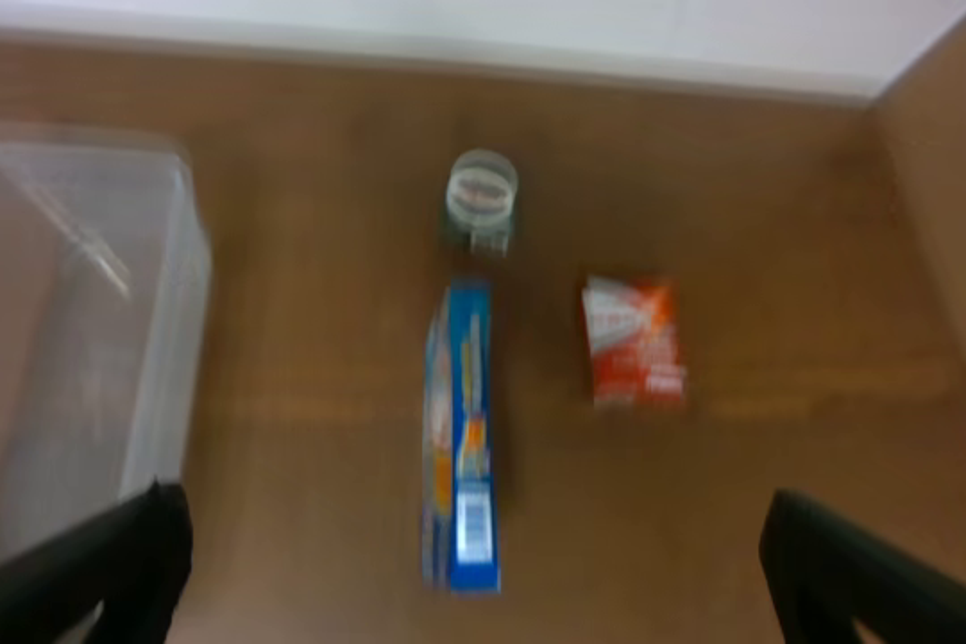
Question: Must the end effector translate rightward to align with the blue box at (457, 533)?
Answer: no

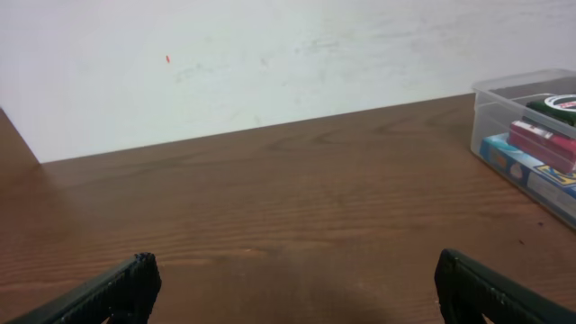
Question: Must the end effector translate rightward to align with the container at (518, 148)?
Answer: yes

